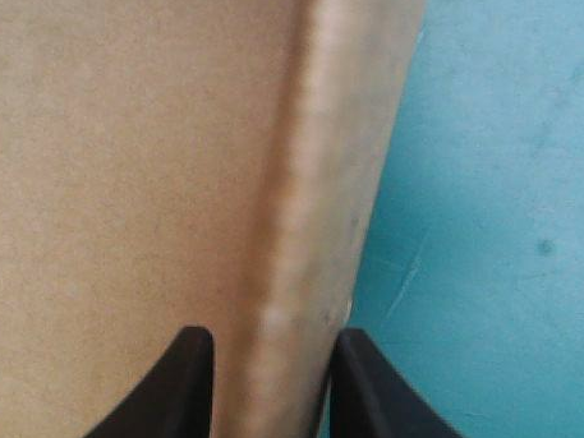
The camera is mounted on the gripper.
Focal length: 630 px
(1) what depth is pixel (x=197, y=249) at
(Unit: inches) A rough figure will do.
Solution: 7 inches.
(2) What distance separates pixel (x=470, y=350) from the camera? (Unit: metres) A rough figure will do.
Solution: Roughly 0.18 metres from the viewpoint.
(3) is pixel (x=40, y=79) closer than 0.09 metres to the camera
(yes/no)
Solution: no
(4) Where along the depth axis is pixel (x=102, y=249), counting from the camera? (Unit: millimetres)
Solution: 186 millimetres.
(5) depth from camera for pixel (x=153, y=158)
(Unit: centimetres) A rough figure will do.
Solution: Maybe 18 centimetres.
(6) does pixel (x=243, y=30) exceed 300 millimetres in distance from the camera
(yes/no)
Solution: no
